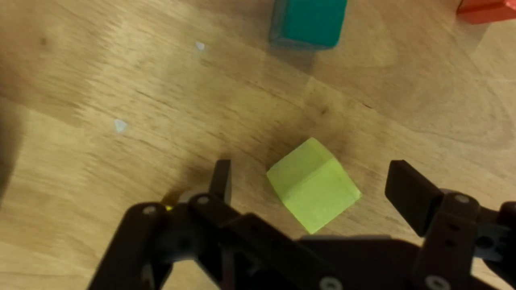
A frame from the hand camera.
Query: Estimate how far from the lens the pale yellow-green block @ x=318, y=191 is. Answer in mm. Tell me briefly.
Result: Around 143 millimeters.
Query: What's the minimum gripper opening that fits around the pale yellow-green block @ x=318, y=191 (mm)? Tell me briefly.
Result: The pale yellow-green block @ x=318, y=191: about 34 millimeters.
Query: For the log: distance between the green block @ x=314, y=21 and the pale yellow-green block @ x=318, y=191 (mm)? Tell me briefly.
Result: Straight line: 76 millimeters.
